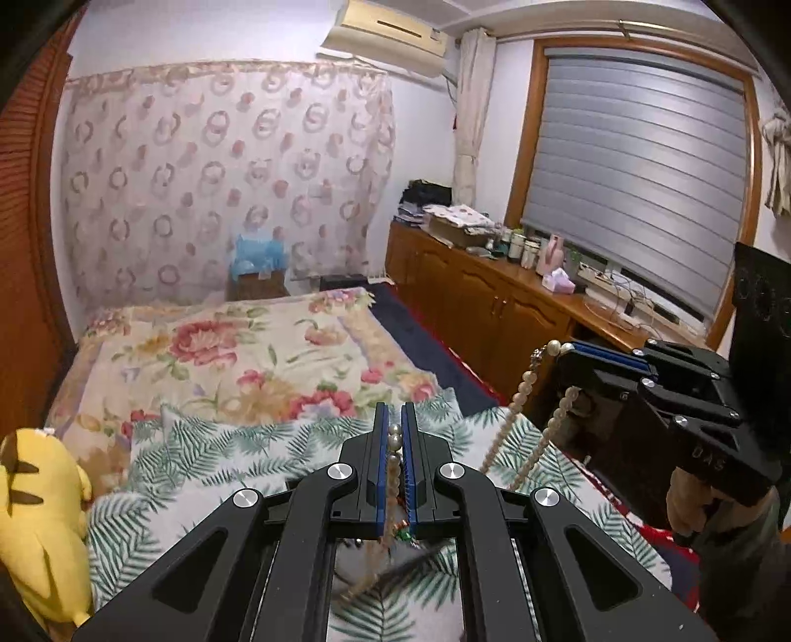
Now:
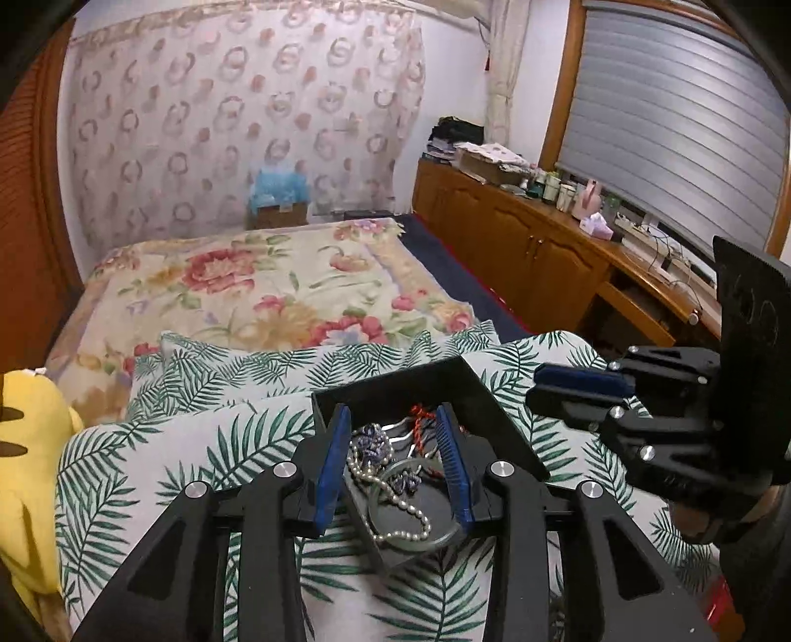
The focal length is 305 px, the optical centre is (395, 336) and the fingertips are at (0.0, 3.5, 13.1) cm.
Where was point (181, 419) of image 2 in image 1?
[189, 486]
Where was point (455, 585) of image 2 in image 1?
[391, 609]
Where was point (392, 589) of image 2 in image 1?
[345, 609]
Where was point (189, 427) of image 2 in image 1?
[197, 495]
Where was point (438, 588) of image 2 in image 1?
[379, 610]
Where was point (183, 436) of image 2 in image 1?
[193, 502]
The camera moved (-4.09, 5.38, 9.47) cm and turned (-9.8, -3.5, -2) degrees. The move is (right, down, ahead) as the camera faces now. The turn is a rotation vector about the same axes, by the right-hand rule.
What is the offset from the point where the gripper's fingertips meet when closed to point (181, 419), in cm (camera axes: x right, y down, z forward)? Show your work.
In image 1: (189, 486)
Lens distortion: too large to triangulate
Depth by eye ≈ 21.3 cm
Right of the camera ≈ -18.9 cm
Down from the camera ≈ 7.4 cm
From the fingertips = (right, down, depth) - fingertips = (-18.9, 7.4, 21.3) - (0.0, 3.5, 13.1) = (-18.9, 3.9, 8.2) cm
Between the fingers? no
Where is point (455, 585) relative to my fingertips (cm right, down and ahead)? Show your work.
In image 1: (391, 609)
Lens distortion: too large to triangulate
Depth by eye ≈ 15.8 cm
Right of the camera ≈ 4.2 cm
Down from the camera ≈ 17.6 cm
From the fingertips = (right, down, depth) - fingertips = (4.2, 17.6, 15.8) - (0.0, 3.5, 13.1) = (4.2, 14.1, 2.7) cm
Between the fingers? no
